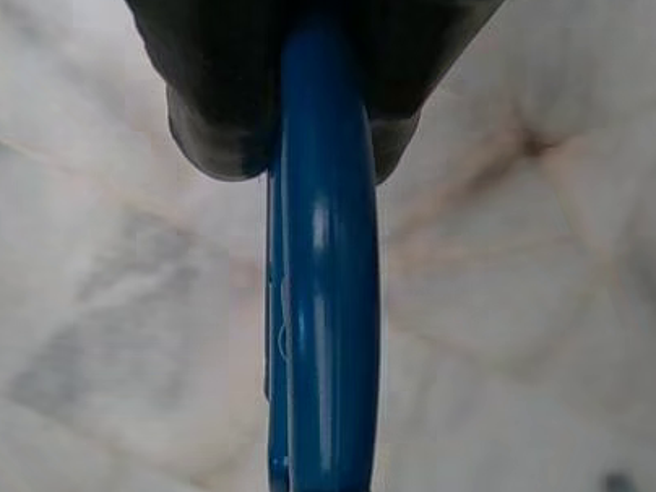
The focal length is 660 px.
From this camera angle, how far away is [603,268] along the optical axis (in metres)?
0.74

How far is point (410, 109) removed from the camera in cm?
7.8

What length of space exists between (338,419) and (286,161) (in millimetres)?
25

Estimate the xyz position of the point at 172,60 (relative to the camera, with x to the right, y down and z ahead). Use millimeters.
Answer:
(-16, -19, 65)

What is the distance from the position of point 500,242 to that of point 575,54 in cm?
20.1

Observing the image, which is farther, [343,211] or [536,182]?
[536,182]

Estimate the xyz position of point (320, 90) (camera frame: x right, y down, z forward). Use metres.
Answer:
(-0.001, -0.015, 0.062)

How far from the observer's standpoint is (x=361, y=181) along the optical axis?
0.06 metres

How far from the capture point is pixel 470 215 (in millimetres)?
687

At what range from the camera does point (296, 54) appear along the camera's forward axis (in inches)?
2.52

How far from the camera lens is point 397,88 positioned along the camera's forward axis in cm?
7.3

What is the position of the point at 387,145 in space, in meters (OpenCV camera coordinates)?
(0.008, -0.013, 0.085)

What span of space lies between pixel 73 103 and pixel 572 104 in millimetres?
507

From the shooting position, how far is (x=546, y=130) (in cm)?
67.2

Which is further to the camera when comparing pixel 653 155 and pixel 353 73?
pixel 653 155

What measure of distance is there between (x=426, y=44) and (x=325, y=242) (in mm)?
24

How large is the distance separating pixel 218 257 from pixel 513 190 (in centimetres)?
31.7

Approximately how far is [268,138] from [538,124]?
64.3 cm

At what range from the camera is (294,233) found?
0.206 ft

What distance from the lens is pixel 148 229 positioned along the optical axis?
0.70 metres

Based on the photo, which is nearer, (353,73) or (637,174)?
(353,73)
